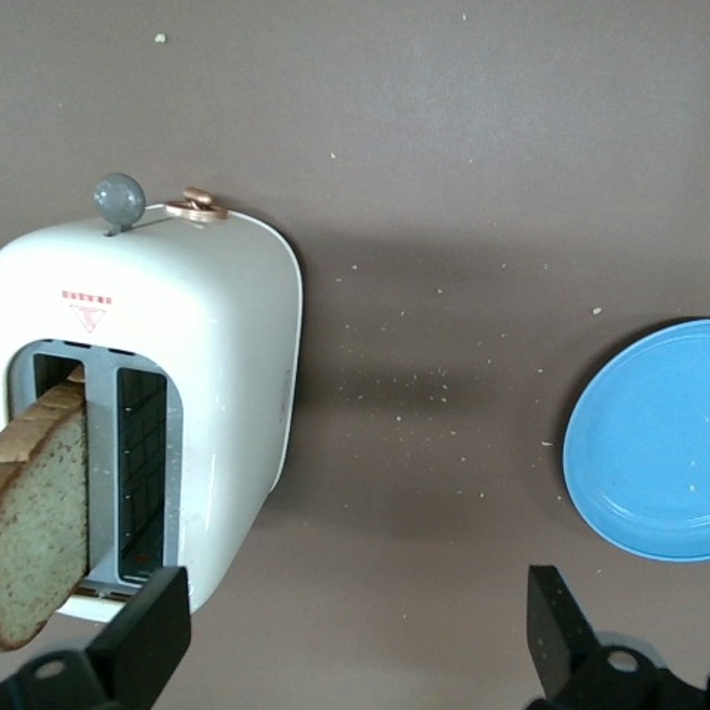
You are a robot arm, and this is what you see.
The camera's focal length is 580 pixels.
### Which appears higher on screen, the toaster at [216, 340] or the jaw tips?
the toaster at [216, 340]

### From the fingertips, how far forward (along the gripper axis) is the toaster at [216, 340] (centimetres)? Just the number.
11.3

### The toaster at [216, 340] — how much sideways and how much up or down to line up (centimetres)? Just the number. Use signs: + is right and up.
(-7.5, 6.2)

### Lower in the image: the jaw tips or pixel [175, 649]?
pixel [175, 649]

